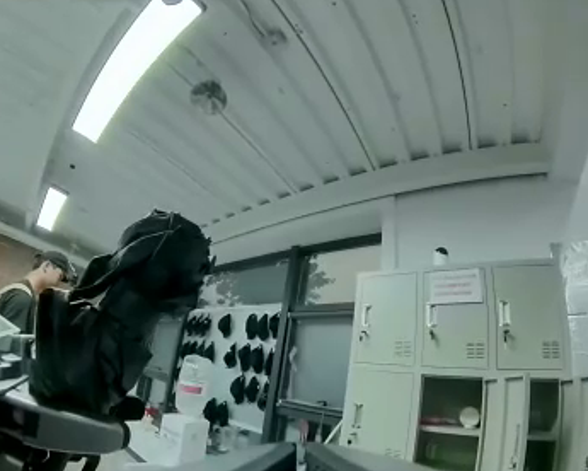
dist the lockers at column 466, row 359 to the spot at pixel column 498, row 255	0.89 metres
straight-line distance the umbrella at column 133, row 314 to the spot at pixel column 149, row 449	3.39 metres
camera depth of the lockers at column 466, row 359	0.80 metres
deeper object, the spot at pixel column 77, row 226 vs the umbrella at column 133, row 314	the spot at pixel column 77, row 226
